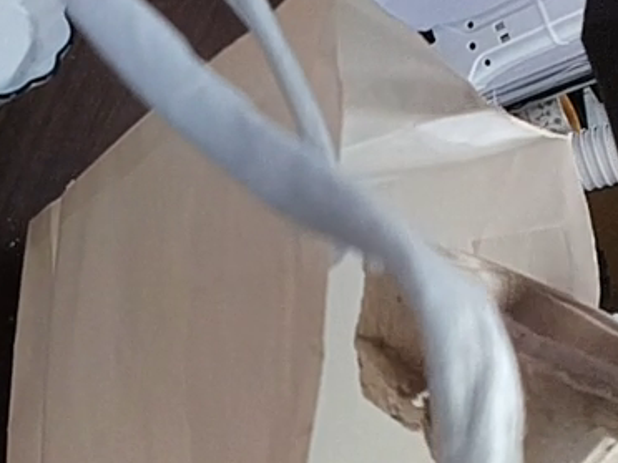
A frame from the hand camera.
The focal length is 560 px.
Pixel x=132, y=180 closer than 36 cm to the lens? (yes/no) Yes
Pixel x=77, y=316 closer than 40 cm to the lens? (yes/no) Yes
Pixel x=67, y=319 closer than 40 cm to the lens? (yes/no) Yes
